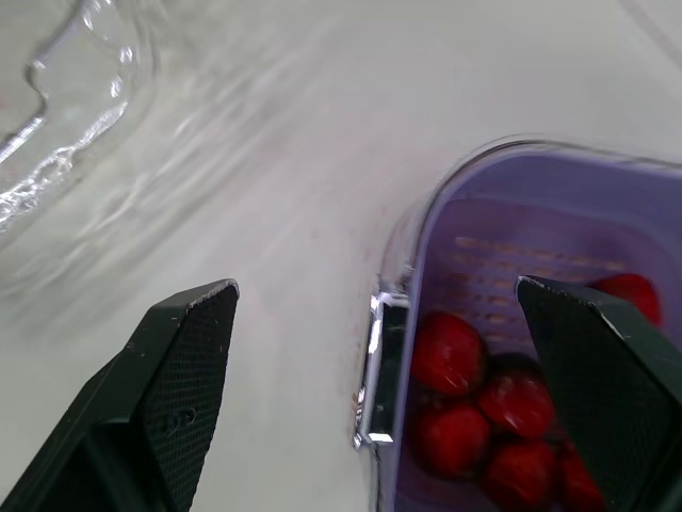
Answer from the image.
Find the real distance, not the image one, between the spot at (283, 348) and the colander at (534, 257). Report lengths in inches. Just the number.
Answer:
4.5
Please tell me the depth of the spot at (313, 26) as seen from the camera. Report lengths in inches. Just the number.
Answer:
7.6
Which lies at a shorter distance from the camera: the spot at (283, 348) or the spot at (470, 461)?
Answer:
spot at (470, 461)
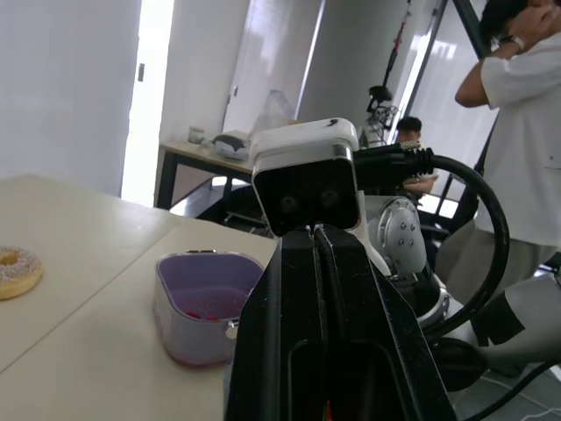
Find the real distance, not the image one, between the purple colander at (206, 303) and the spot at (315, 179). Report lengths in inches. Just the number.
Answer:
14.9
Please tell me the depth of the spot at (315, 179) as seen from the camera. Report lengths in inches. Just the number.
Answer:
5.6
Which lies at a shorter distance from the camera: the purple colander at (206, 303) or the spot at (360, 207)?
Answer:
spot at (360, 207)
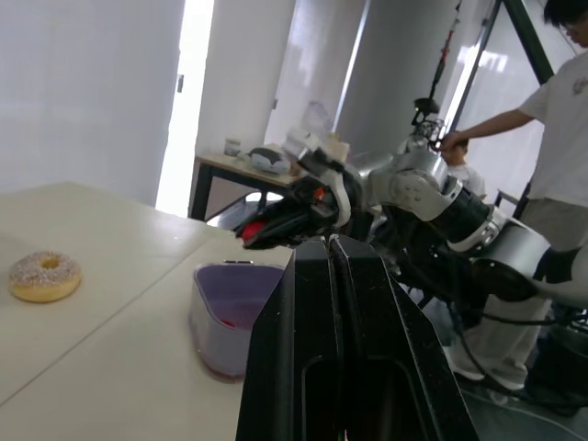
Find the real distance, not the image one, between the spot at (489, 221) and the person at (551, 109). Report lengths in inches. Just the number.
Answer:
37.5
Please tell me the depth of the spot at (489, 221) as seen from the camera. Report lengths in inches. Just the number.
Answer:
14.4
Which lies at a shorter distance from the camera: the person at (551, 109) or the spot at (315, 278)?
Answer:
spot at (315, 278)
